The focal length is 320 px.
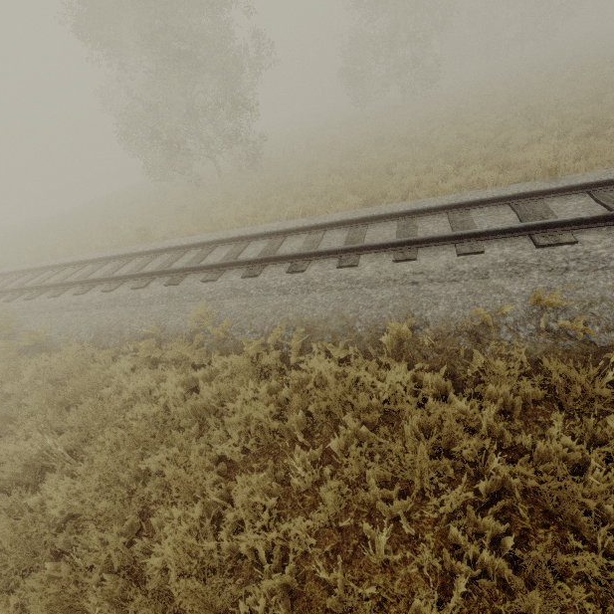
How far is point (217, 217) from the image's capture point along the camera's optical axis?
44.1 feet

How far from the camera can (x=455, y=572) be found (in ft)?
8.77

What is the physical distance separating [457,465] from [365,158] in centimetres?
1340

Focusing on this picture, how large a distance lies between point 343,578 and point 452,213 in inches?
260

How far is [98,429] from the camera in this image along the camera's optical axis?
4.73 metres

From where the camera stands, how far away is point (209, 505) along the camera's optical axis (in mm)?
3574

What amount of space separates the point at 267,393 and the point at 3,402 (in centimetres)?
534

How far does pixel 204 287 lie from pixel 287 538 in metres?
5.29

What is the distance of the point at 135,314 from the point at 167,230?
7326 millimetres

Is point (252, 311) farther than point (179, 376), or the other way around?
point (252, 311)

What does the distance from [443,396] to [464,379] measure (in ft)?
1.42

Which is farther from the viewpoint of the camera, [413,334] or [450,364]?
[413,334]

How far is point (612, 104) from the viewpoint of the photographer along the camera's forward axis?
12125 mm

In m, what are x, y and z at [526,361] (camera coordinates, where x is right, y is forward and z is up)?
(2.74, 3.91, -0.68)

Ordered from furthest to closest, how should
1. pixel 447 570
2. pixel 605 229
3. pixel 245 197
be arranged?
pixel 245 197, pixel 605 229, pixel 447 570

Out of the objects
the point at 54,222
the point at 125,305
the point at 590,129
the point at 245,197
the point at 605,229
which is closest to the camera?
the point at 605,229

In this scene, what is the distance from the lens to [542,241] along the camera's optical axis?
5101 millimetres

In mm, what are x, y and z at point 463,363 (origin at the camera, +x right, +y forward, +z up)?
(2125, 4285, -771)

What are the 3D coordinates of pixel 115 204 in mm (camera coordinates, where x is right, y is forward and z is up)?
(-13536, 22880, 7265)

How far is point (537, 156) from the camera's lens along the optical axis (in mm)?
8913

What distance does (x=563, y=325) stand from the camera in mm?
4016

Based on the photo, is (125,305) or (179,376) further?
(125,305)

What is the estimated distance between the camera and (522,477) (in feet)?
9.41
